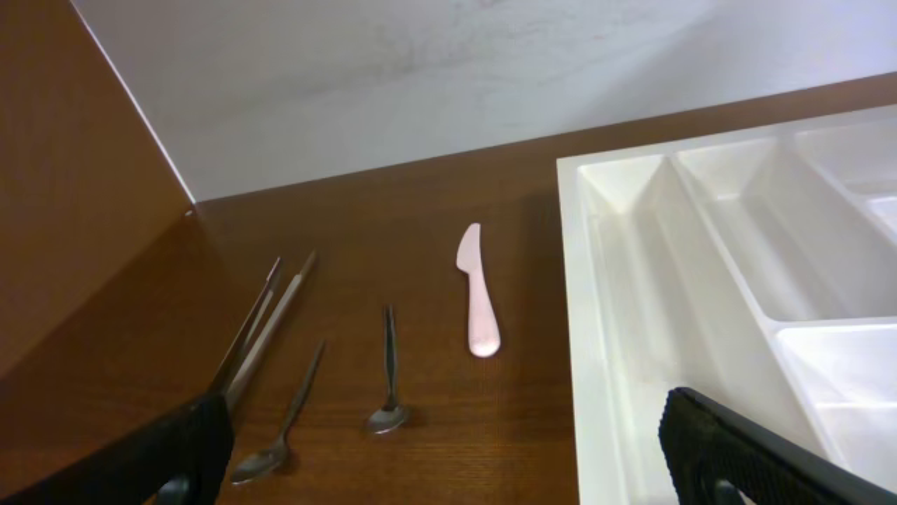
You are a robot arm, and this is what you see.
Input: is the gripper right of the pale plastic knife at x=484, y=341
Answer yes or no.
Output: No
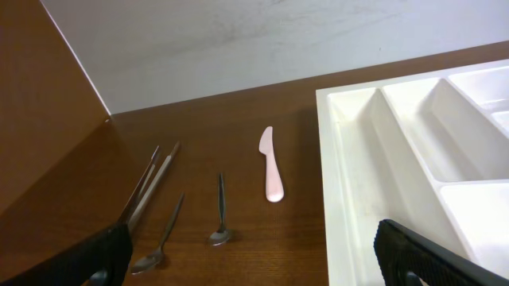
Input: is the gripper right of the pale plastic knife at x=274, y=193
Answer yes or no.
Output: No
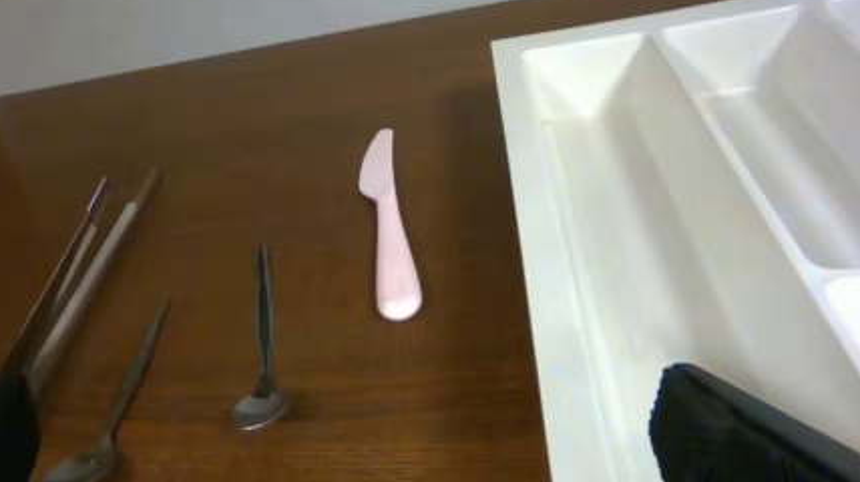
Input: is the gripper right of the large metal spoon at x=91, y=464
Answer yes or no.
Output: Yes
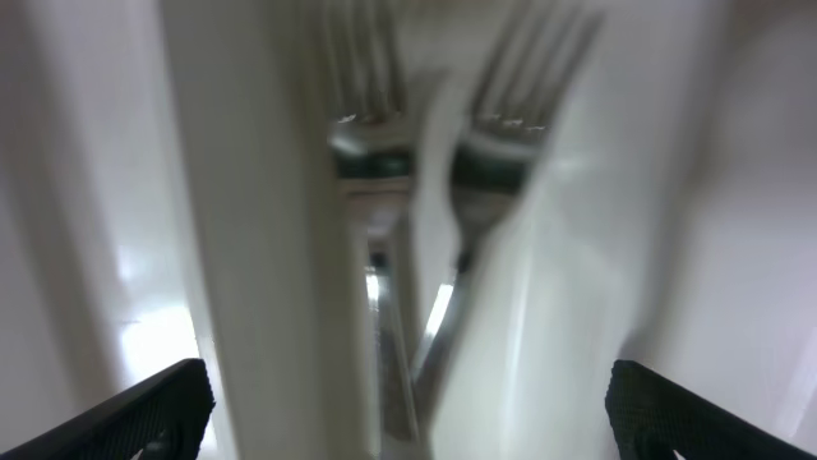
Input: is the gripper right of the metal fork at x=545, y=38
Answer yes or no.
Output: No
